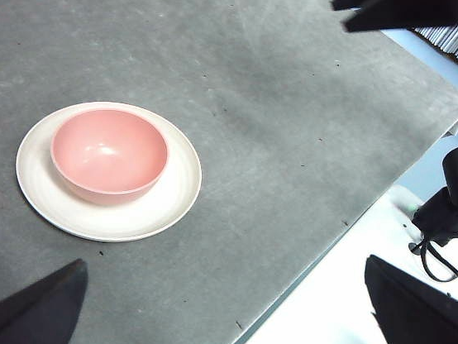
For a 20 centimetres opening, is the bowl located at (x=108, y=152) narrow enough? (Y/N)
Y.
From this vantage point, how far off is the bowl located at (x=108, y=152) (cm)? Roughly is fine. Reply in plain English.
The z-distance from the camera to the bowl located at (x=108, y=152) is 47 centimetres.
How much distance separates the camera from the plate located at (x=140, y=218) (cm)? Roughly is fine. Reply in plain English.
The plate located at (x=140, y=218) is at a depth of 42 centimetres.
